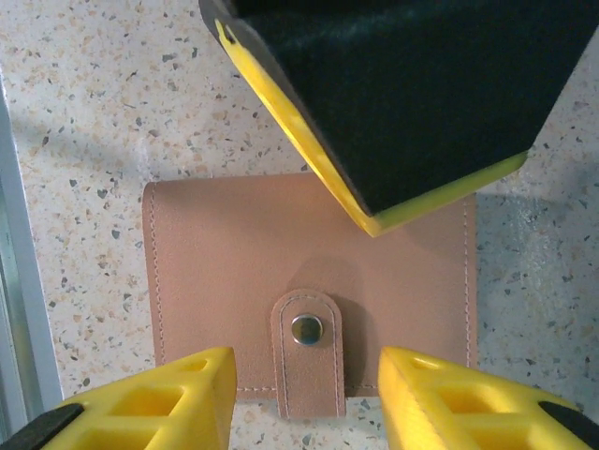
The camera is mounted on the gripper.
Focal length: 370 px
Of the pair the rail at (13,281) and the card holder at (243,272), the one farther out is the rail.
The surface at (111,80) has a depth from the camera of 14.2 cm.
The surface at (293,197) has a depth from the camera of 11.6 cm.
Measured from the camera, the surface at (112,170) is 14.1 cm away.
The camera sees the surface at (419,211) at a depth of 6.9 cm.
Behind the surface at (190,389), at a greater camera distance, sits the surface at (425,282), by 4.3 cm.
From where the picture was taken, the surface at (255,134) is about 13.8 cm away.
